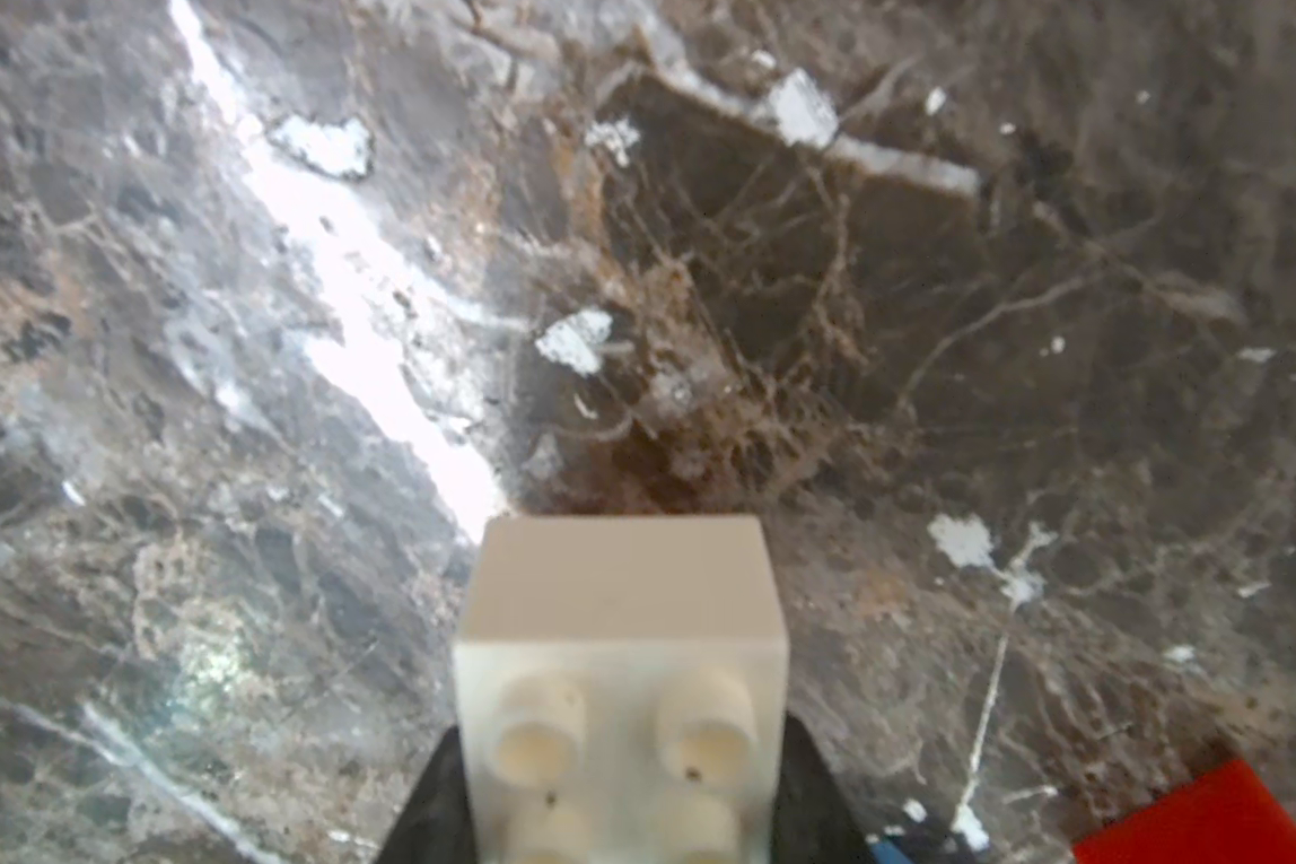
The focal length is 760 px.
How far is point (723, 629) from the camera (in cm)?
7.3
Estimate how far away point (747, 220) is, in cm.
9.7
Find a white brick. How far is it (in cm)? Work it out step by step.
Location: (623, 596)
Edge pixels: (467, 765), (778, 765)
Apparent size = 778 - 467 = 311 px
Physical size: about 3.1 cm
Depth = focal length * physical size / apparent size = 760 * 3.1 / 311 = 7.6 cm
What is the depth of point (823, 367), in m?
0.103
